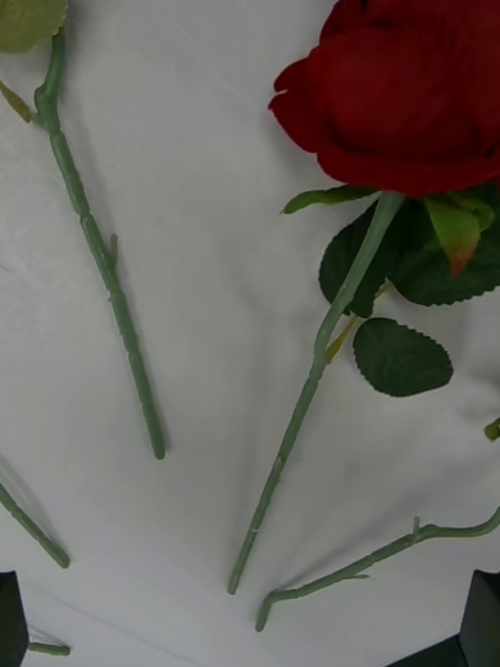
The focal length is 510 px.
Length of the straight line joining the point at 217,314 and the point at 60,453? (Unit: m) 0.122 meters.
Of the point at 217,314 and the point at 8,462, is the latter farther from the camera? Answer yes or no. Yes.
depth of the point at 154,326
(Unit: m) 0.221 meters.
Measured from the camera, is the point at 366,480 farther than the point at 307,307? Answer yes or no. Yes.
